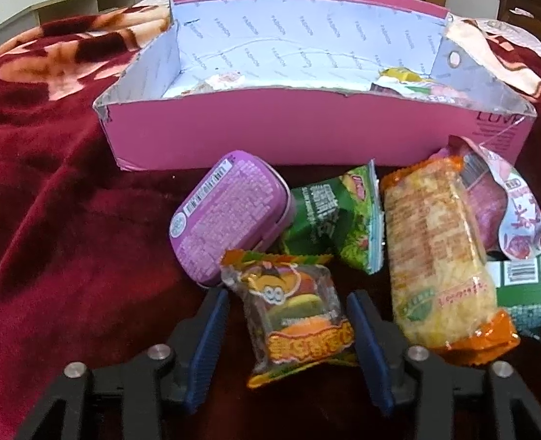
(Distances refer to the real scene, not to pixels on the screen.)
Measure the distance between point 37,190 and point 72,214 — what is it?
3.5cm

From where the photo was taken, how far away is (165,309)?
11.7cm

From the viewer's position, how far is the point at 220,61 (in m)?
0.265

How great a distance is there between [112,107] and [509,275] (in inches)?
7.86

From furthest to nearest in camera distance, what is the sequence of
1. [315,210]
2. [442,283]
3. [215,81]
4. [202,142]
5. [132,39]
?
1. [132,39]
2. [215,81]
3. [202,142]
4. [315,210]
5. [442,283]

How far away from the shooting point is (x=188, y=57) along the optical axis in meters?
0.260

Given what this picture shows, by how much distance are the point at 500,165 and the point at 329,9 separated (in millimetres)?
206

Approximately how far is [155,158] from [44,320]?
10.5 cm

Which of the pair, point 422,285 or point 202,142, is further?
point 202,142

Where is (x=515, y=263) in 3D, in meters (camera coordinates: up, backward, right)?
(-0.018, -0.090, 0.099)

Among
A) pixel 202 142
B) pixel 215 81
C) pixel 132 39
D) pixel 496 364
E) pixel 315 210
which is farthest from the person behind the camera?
pixel 132 39

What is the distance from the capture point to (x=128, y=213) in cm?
14.7

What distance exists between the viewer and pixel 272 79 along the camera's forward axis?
0.243m

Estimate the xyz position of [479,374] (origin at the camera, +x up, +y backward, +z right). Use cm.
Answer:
(-4.5, -6.1, 5.9)

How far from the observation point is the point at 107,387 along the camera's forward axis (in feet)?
0.207

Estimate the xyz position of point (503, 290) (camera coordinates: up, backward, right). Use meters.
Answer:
(-0.027, -0.085, 0.088)

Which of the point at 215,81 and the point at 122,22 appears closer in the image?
the point at 215,81

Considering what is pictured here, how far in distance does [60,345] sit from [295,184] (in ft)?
0.461

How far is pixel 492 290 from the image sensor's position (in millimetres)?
81

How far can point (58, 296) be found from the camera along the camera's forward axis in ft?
0.349

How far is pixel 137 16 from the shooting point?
384 mm

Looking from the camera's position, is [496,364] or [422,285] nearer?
[496,364]

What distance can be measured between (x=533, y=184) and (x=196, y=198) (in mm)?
238
